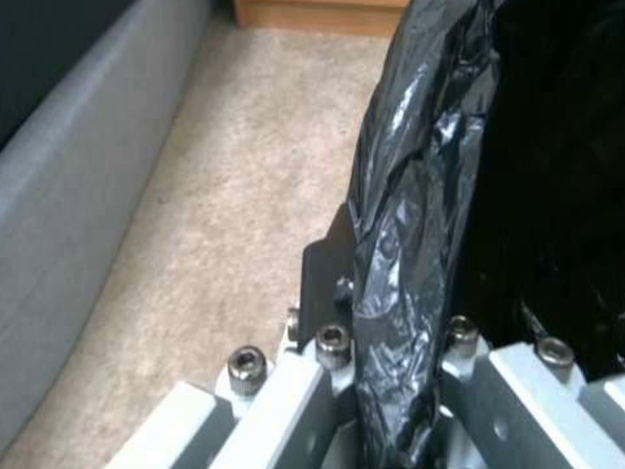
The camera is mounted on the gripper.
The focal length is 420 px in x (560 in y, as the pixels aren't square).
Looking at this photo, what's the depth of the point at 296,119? Estimated at 74.0cm.
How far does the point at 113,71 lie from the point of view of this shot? The depth is 55.4cm.
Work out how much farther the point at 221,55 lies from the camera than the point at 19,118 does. Around 44.6cm, I think.
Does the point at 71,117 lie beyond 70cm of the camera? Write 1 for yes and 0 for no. 0
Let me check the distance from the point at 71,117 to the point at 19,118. Just about 5.3cm.
